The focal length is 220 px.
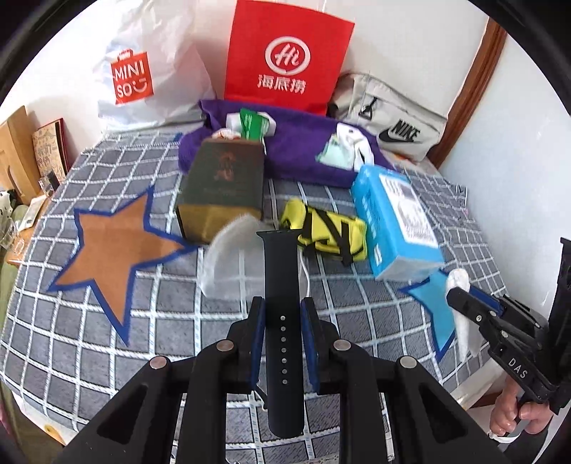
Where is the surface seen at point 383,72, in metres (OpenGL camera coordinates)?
(0.233, 0.402, -0.340)

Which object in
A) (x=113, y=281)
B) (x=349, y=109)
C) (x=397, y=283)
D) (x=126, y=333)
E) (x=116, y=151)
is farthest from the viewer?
(x=349, y=109)

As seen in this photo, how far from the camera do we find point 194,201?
0.175 metres

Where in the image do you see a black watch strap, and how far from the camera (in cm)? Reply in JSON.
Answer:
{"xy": [282, 286], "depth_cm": 12.8}

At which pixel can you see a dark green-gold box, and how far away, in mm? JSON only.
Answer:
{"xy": [221, 189], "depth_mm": 187}

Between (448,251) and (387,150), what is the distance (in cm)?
31.1

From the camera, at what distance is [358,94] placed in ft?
1.259

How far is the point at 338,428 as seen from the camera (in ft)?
0.470

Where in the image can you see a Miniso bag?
(143, 71)

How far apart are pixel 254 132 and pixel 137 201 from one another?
0.673ft

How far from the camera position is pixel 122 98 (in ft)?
0.784

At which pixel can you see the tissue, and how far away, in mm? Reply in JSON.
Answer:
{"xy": [460, 282], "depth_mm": 145}

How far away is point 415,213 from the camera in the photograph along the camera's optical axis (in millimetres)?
245

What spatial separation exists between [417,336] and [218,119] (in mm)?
450

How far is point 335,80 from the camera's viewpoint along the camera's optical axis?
34.8 cm

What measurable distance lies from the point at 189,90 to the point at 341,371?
17.40 inches

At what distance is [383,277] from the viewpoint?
0.238m

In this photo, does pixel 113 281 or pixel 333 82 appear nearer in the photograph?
pixel 113 281

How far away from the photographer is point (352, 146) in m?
0.315

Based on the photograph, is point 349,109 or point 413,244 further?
point 349,109

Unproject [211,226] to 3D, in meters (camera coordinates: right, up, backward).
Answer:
(-0.067, 0.020, -0.198)
